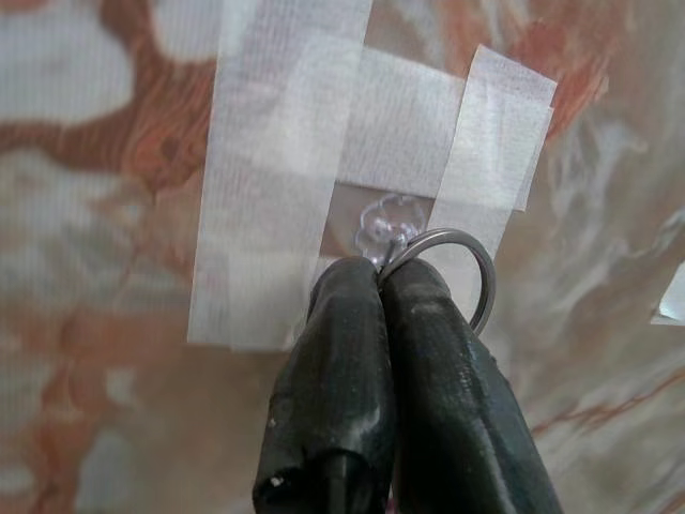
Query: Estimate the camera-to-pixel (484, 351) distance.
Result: 6.7 centimeters
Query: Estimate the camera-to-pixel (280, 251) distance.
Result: 11.8 centimeters
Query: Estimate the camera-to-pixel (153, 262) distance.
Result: 10.6 centimeters
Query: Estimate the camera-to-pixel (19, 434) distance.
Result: 11.1 centimeters
